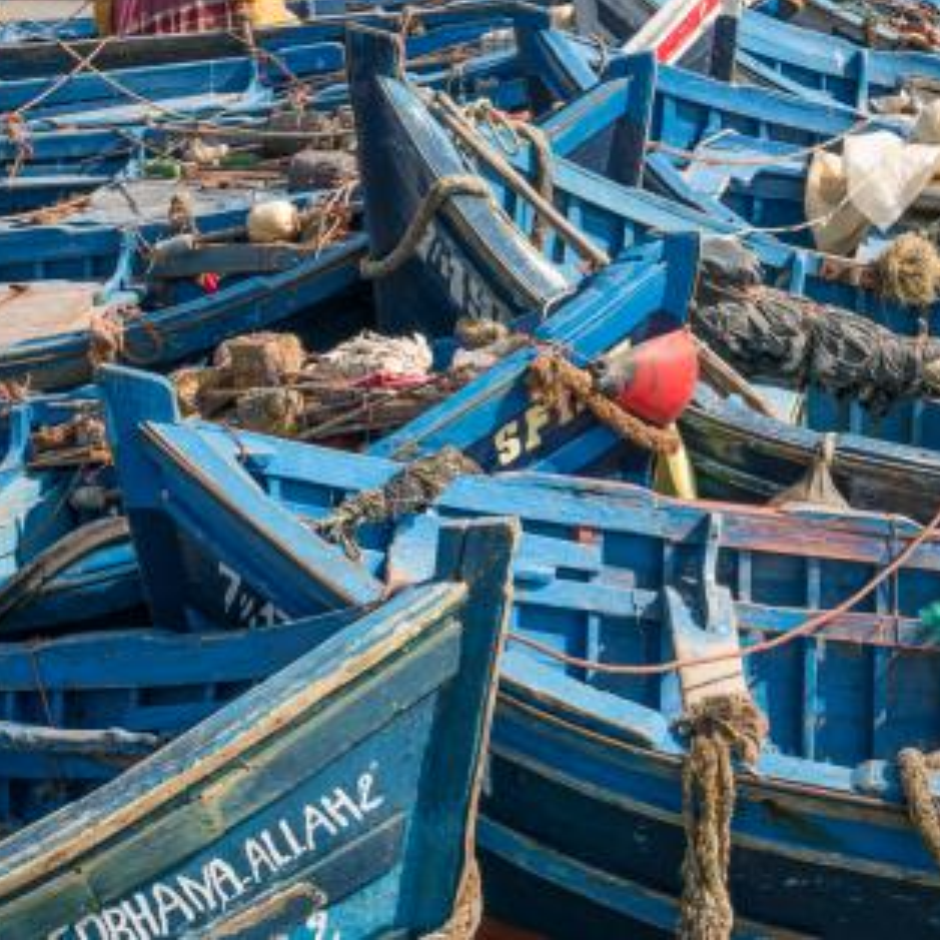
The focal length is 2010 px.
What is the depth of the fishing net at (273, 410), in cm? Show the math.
Endpoints: (234, 410), (304, 410)
Actual size ≈ 30.1 cm
Size in the image = 304 - 234 = 70 px
Depth = focal length * actual size / size in the image = 2010 * 30.1 / 70 = 864.3 cm
